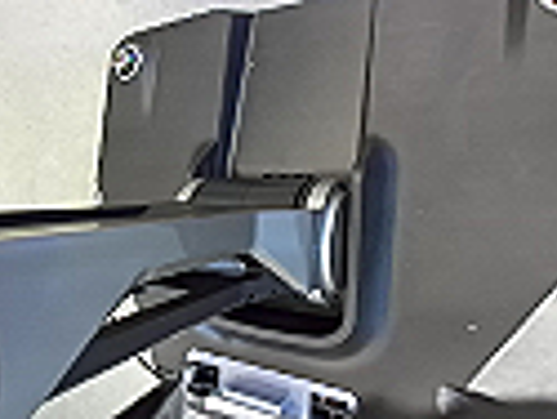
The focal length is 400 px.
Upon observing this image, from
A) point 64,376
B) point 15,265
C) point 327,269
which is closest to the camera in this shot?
point 15,265

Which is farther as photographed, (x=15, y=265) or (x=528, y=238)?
(x=528, y=238)

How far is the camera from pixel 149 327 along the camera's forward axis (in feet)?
0.742

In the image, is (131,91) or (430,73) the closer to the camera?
(430,73)

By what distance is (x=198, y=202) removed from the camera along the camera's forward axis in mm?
413

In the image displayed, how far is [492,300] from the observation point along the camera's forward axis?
0.370 metres

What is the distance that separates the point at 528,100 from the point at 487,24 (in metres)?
0.084

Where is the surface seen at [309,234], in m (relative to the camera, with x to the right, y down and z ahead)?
(0.027, 0.021, 0.352)

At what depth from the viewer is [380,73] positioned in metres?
0.429

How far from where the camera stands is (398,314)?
39.7cm

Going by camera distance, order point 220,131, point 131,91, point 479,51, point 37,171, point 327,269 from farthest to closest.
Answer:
1. point 37,171
2. point 131,91
3. point 220,131
4. point 479,51
5. point 327,269

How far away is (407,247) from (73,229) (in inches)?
12.39

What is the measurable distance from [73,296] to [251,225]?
0.484 feet

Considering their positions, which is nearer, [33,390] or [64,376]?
[33,390]

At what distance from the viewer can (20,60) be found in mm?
1121

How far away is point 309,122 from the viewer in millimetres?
499

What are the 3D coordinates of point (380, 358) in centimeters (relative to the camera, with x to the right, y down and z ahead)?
(10.0, 14.7, 40.1)

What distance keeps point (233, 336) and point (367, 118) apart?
0.296 m

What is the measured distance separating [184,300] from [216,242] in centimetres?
4.4

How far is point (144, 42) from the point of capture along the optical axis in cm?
58.6

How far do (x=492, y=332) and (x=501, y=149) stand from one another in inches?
6.53

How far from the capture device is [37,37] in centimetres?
108.8

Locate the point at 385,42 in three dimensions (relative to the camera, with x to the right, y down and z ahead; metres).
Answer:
(0.112, -0.176, 0.430)
